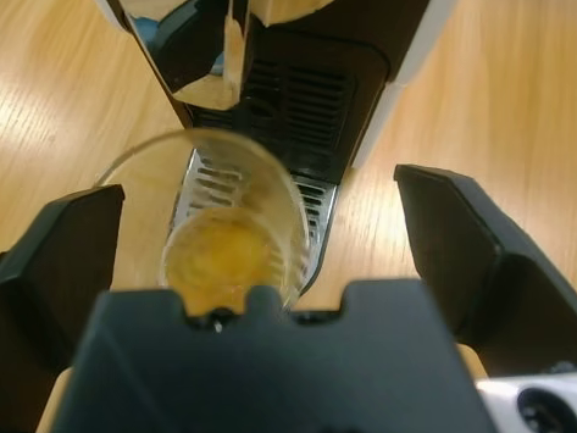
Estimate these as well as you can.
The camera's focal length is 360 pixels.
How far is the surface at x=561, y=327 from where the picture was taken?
6.9cm
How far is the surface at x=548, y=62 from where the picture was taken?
25.1cm
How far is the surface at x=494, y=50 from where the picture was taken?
25.4cm
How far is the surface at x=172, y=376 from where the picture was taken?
4.6cm
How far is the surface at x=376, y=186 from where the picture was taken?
22.6cm
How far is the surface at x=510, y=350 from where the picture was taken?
8.1cm
